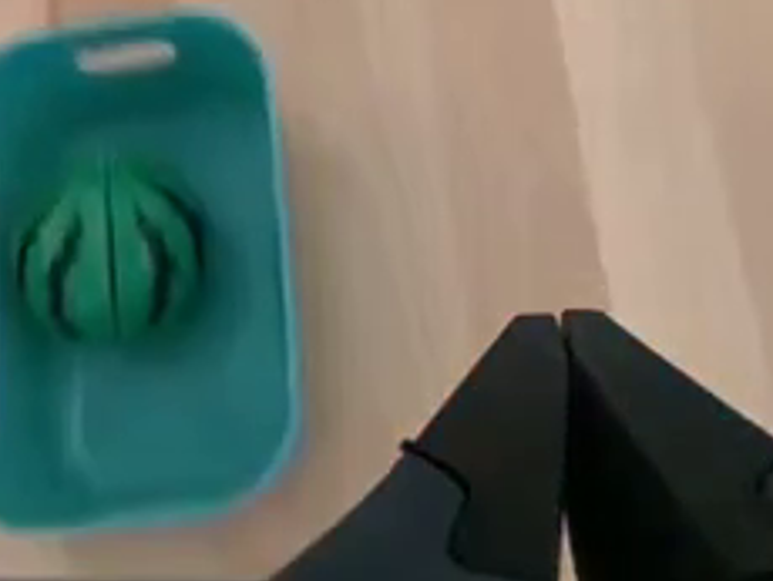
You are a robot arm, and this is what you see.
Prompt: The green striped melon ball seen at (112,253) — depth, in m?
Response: 0.327 metres

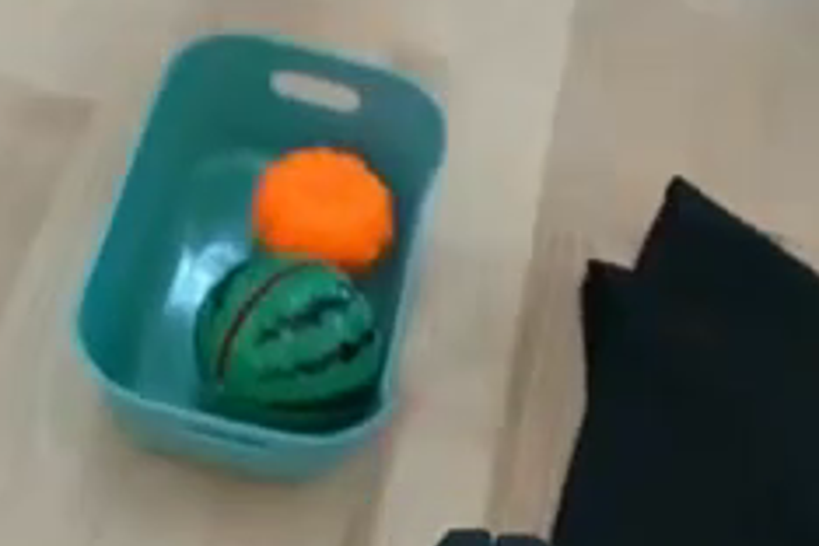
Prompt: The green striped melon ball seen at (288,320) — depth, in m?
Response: 0.367 metres

